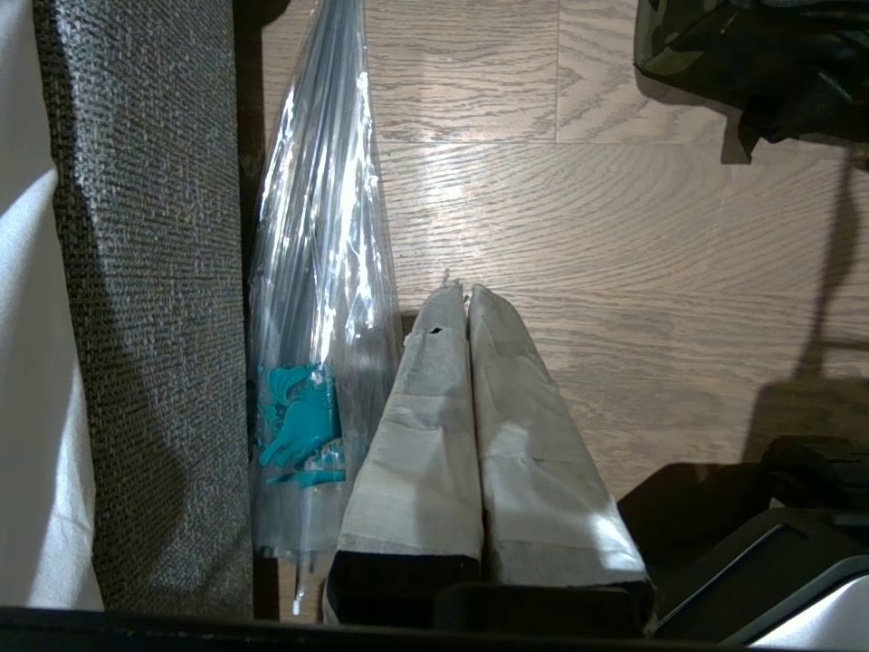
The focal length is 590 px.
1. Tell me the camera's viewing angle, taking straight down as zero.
~6 deg
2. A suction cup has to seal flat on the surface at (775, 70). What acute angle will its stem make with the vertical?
~89 deg
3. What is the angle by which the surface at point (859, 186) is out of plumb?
~90 deg
